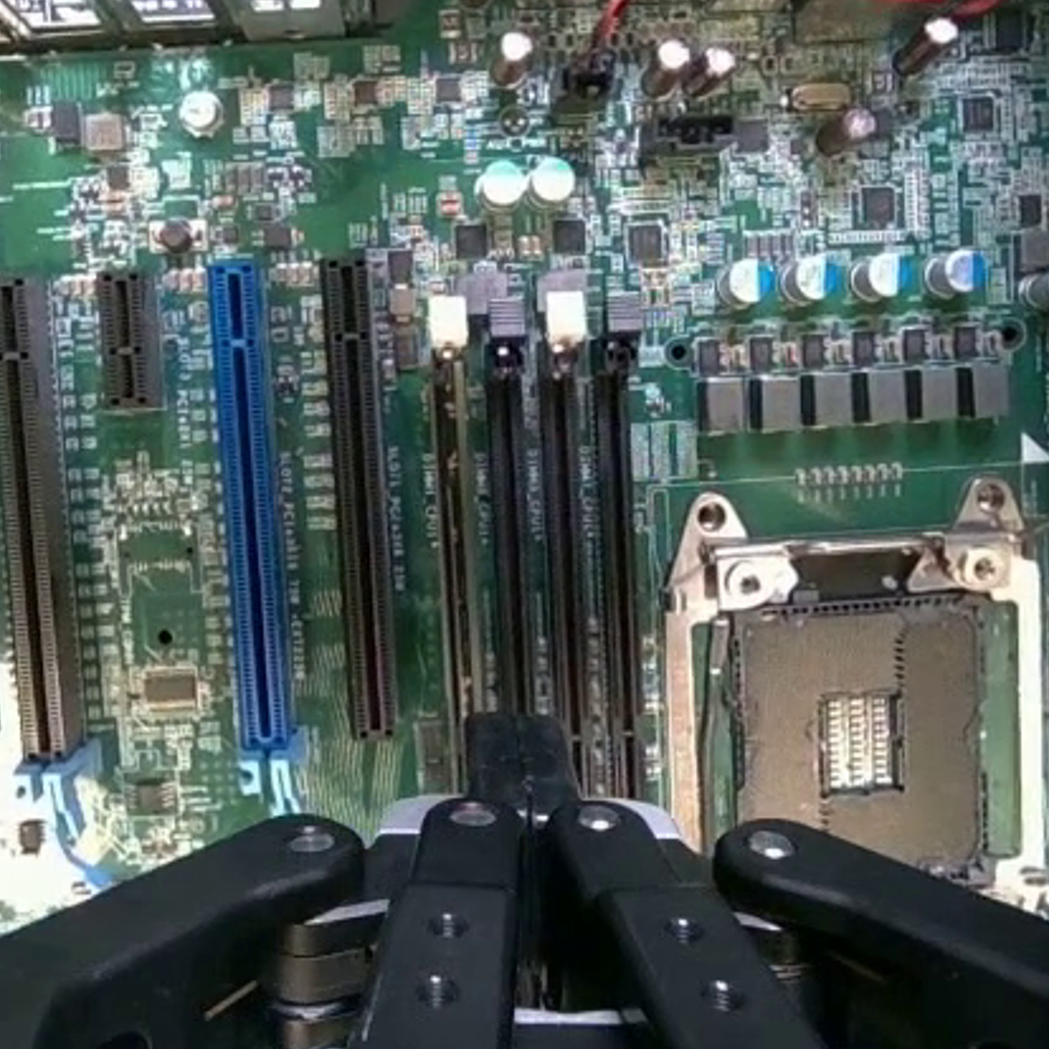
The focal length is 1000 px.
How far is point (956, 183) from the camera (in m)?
0.195
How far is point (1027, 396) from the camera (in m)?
0.198
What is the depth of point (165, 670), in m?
0.195
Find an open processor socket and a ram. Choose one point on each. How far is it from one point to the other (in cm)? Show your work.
Open processor socket: pixel (862, 710), depth: about 19.9 cm
Ram: pixel (454, 556), depth: about 19.4 cm
Gap in the image plane: about 8.8 cm
Depth gap = 19.9 - 19.4 = 0.5 cm
Total distance = sqrt(gap in the image plane^2 + depth gap^2) = sqrt(8.8^2 + 0.5^2) = 8.8 cm
